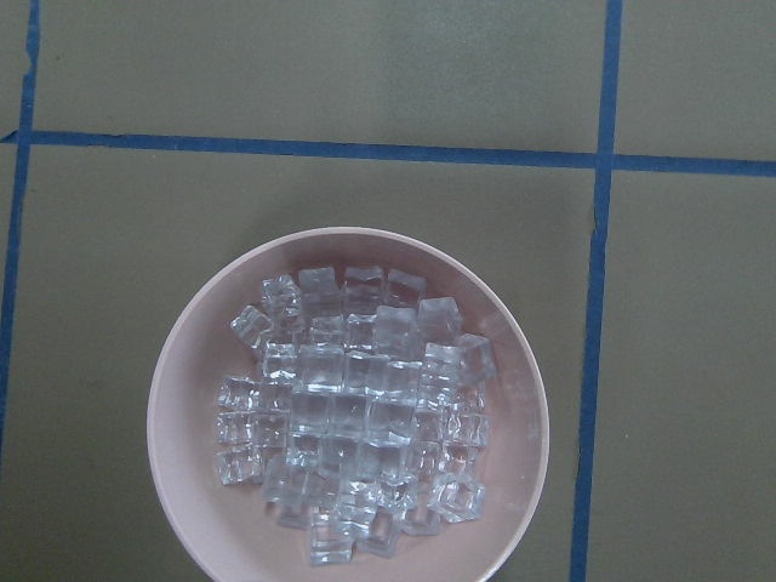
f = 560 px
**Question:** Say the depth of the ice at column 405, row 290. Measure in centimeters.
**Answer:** 33.3

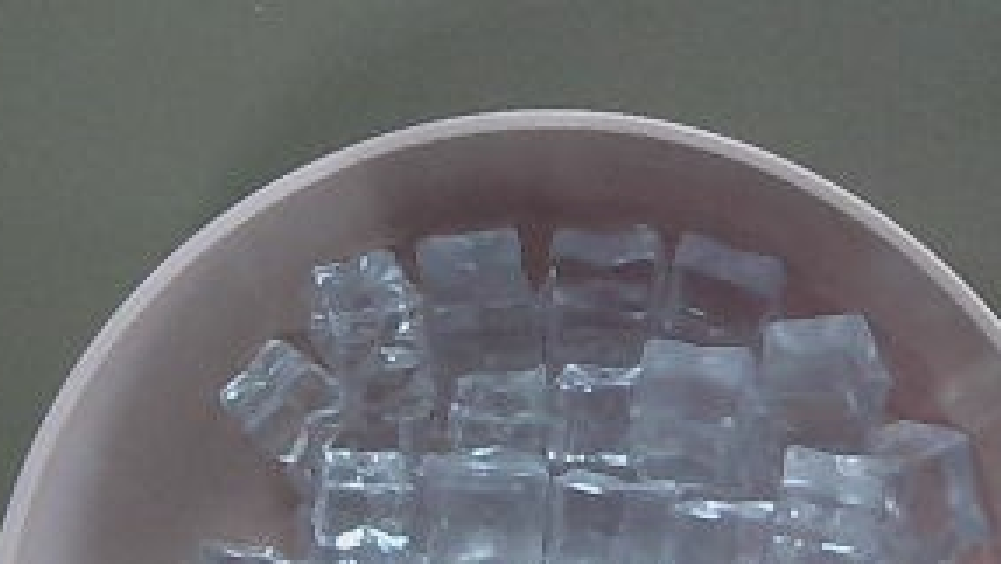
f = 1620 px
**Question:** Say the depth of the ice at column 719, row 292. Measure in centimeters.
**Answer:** 33.3

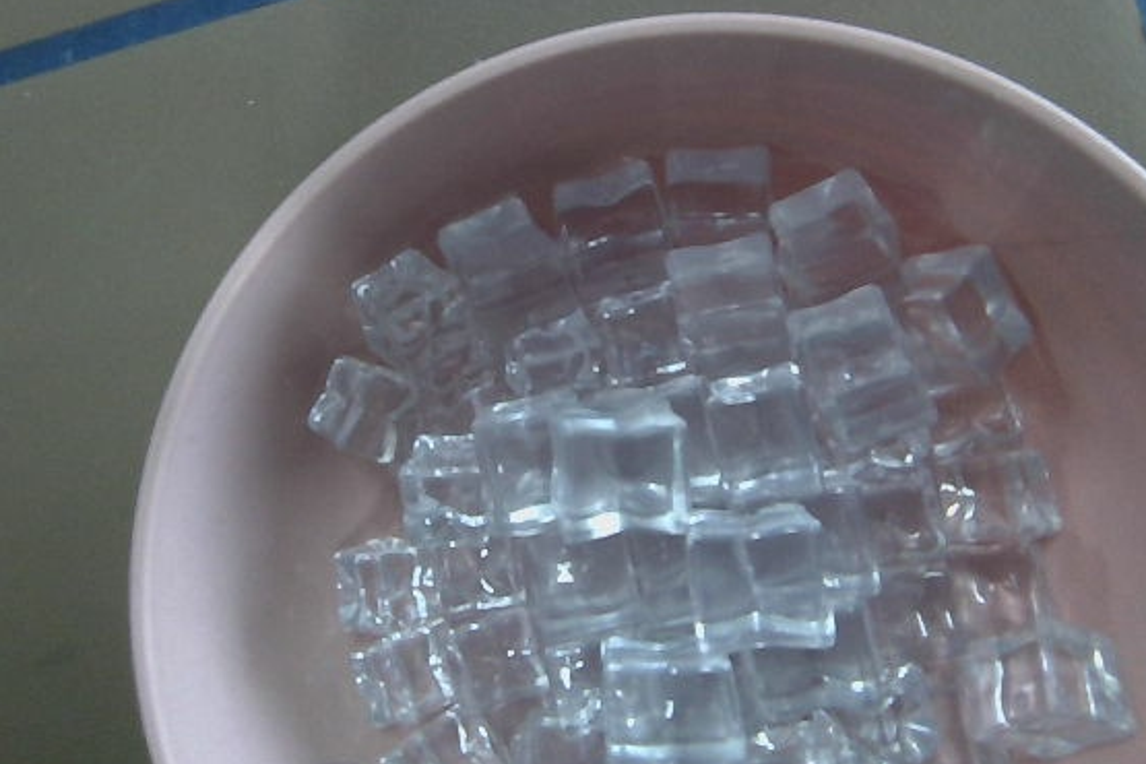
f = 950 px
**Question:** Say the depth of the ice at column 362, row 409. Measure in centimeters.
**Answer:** 21.4

